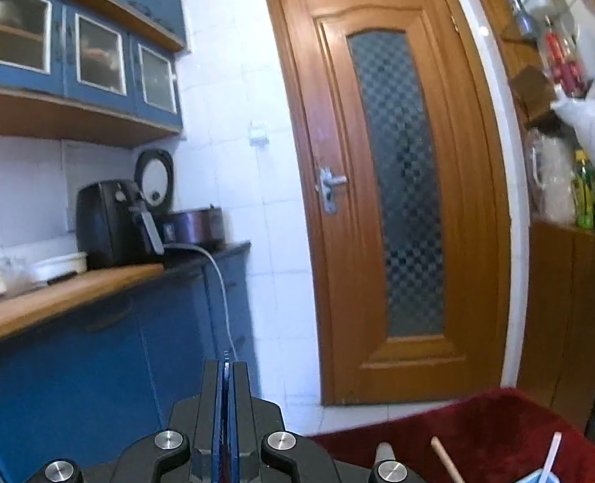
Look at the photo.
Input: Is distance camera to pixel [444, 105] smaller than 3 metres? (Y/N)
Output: Y
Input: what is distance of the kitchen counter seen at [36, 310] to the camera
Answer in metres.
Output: 0.454 metres
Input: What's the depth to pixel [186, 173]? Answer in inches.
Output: 59.5 inches
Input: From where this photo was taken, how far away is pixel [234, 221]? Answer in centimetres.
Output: 150.2 centimetres
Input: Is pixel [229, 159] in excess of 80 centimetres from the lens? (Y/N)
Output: Y
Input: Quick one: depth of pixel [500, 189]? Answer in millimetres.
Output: 1274 millimetres
